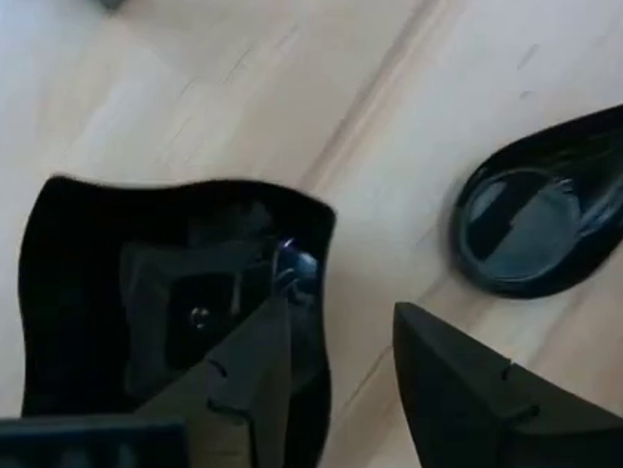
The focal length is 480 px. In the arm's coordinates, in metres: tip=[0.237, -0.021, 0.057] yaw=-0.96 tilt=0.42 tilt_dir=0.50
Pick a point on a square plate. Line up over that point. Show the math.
Square plate: pixel (166, 307)
Going straight down, the gripper lands at: (323, 302)
Error right in the image ≈ -0.052 m
Error up in the image ≈ 0.000 m
Image right, in the arm's axes = (cos(yaw), sin(yaw)) = (cos(-0.96), sin(-0.96)) = (0.574, -0.819)
Image up, in the arm's axes = (-sin(yaw), cos(yaw)) = (0.819, 0.574)
Move = error right × image right + error up × image up = -0.052 × (0.574, -0.819) + 0.000 × (0.819, 0.574) = (-0.030, 0.043) m
Target = tip + move = (0.237, -0.021) + (-0.030, 0.043) = (0.207, 0.022) m
Distance to move = √((-0.030)² + 0.043²) = 0.052 m
Already lined up (within 0.02 m)? 0.052 ≥ 0.02, so no
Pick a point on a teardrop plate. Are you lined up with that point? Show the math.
Teardrop plate: pixel (568, 188)
Going straight down, the gripper lands at: (323, 302)
Error right in the image ≈ 0.086 m
Error up in the image ≈ 0.040 m
Image right, in the arm's axes = (cos(yaw), sin(yaw)) = (cos(-0.96), sin(-0.96)) = (0.574, -0.819)
Image up, in the arm's axes = (-sin(yaw), cos(yaw)) = (0.819, 0.574)
Move = error right × image right + error up × image up = 0.086 × (0.574, -0.819) + 0.040 × (0.819, 0.574) = (0.082, -0.047) m
Target = tip + move = (0.237, -0.021) + (0.082, -0.047) = (0.319, -0.068) m
Distance to move = √(0.082² + (-0.047)²) = 0.095 m
Lined up (within 0.02 m)? 0.095 ≥ 0.02, so no
